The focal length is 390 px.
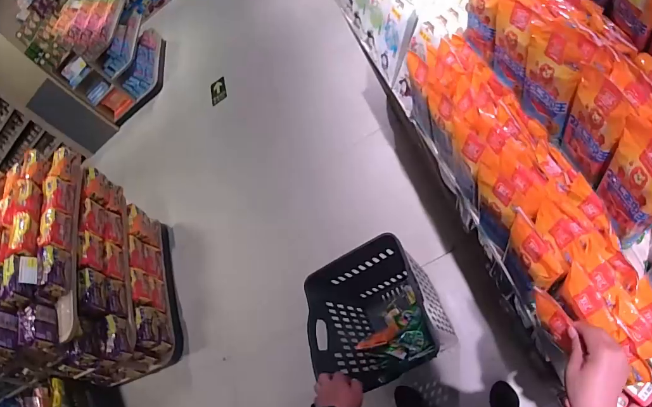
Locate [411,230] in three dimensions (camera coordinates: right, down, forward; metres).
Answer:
(0.407, 0.132, 1.833)

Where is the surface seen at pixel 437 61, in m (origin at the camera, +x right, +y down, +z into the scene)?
(0.249, -0.327, 0.827)

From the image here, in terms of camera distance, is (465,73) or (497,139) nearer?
(497,139)

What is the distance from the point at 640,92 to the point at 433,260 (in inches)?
52.45

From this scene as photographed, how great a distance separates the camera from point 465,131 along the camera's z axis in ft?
2.40

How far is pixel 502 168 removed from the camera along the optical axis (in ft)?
2.21

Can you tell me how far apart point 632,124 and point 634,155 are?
49mm

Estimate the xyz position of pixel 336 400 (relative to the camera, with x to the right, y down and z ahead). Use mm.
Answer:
(11, 387, 699)

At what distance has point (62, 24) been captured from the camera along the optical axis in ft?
8.60

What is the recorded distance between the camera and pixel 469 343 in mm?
1469

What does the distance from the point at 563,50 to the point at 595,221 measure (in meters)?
0.31

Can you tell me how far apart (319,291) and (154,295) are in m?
1.15

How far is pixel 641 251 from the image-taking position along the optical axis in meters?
0.54

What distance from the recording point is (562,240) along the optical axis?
57.9 centimetres

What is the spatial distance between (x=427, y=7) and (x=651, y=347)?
92.6 centimetres

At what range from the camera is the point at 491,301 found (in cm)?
144.0

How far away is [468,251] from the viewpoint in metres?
1.62

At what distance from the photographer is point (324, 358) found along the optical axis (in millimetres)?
1186

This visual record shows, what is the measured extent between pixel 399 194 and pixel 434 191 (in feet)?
0.60
